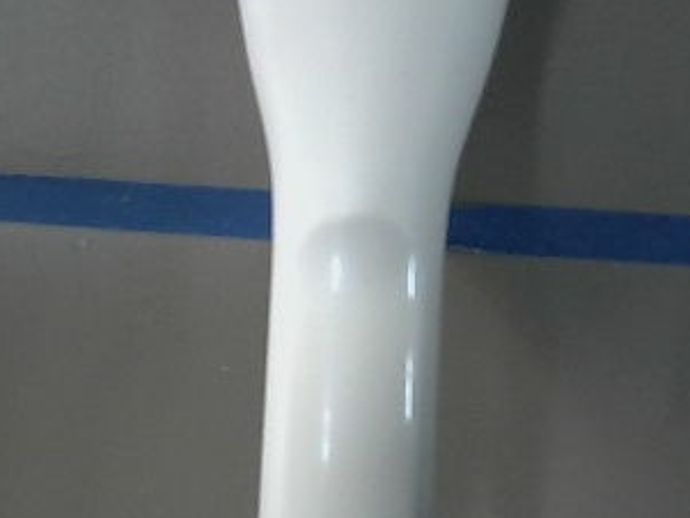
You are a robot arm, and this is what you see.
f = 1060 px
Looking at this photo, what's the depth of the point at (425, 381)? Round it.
~0.14 m
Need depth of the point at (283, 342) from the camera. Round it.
~0.14 m
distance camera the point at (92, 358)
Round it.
~0.21 m
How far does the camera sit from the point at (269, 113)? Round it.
~0.14 m
